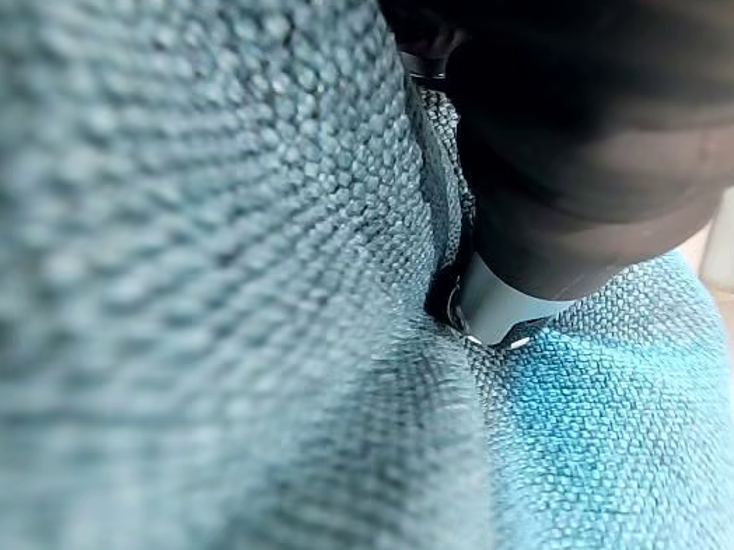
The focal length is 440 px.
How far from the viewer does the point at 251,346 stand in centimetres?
5.0

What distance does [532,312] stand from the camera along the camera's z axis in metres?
0.08

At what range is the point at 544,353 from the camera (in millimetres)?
94

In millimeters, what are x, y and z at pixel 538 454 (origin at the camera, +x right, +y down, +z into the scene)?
(33, 35, 84)

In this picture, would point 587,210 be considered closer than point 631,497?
Yes

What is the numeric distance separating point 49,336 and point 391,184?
0.150 feet

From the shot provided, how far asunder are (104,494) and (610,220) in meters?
0.06

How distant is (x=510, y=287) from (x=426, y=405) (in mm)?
24

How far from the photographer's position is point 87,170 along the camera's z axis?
39mm

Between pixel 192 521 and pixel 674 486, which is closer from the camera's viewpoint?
pixel 192 521

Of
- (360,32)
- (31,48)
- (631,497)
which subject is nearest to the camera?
(31,48)

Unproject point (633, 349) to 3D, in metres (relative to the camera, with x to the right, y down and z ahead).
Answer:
(0.060, 0.017, 0.097)

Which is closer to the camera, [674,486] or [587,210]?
[587,210]

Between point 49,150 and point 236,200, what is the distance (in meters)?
0.02

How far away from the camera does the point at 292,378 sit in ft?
0.18

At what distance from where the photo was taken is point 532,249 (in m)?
0.07

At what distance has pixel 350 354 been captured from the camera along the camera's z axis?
0.07 meters

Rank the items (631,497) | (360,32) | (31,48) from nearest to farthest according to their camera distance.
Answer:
(31,48) < (360,32) < (631,497)

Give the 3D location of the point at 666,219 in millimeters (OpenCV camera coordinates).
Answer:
(41, -8, 59)

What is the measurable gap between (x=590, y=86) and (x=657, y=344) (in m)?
0.07

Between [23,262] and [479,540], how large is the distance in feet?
0.21

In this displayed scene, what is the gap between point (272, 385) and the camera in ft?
0.17

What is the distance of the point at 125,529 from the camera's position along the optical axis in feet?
0.13
